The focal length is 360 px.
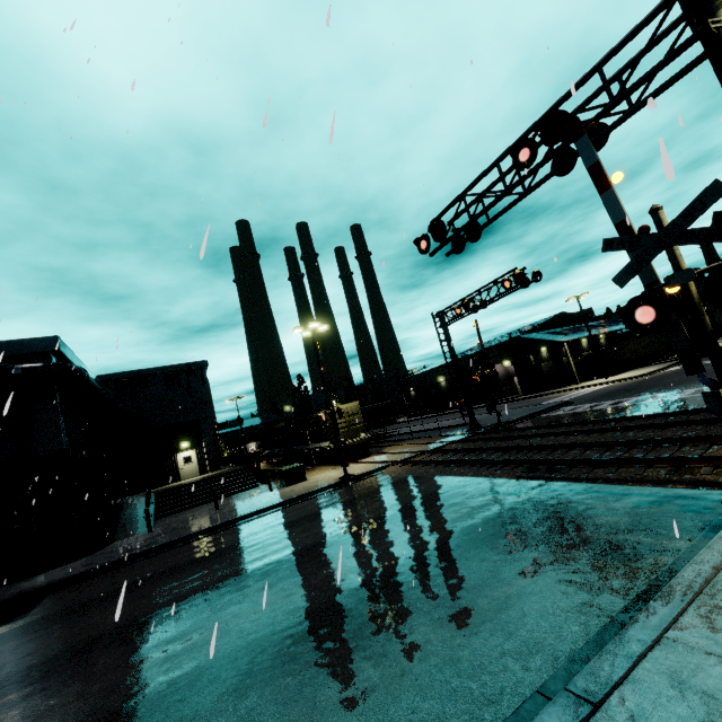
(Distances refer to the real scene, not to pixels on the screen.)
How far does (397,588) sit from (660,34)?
11.9 m

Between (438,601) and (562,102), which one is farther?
(562,102)

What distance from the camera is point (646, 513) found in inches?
280

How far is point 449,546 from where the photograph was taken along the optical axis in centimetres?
800

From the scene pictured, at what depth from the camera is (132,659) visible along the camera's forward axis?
6.71m

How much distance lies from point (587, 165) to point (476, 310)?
17.4m

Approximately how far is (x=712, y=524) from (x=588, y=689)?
4.59 m

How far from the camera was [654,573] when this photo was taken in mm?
5242

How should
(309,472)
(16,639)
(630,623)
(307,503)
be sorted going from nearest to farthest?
1. (630,623)
2. (16,639)
3. (307,503)
4. (309,472)

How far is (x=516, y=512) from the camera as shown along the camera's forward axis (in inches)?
352

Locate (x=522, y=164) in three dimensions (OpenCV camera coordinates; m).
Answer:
(3.95, -4.80, 8.80)

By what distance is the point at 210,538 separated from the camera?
1478 centimetres

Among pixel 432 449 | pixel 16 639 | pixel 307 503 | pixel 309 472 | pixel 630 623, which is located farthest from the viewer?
pixel 309 472

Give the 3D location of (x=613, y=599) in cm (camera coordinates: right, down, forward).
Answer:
(344, 326, 493)

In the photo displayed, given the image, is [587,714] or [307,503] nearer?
[587,714]

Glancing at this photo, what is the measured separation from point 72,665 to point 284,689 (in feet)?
17.7

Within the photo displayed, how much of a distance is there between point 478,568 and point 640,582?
2487mm

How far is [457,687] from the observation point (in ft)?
13.6

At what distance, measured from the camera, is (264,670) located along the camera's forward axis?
17.6 ft

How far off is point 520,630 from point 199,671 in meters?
5.01

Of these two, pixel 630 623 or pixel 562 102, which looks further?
pixel 562 102

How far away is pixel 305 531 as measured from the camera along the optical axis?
39.8 ft

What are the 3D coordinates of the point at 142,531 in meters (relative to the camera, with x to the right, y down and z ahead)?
(-11.60, 9.08, 19.19)
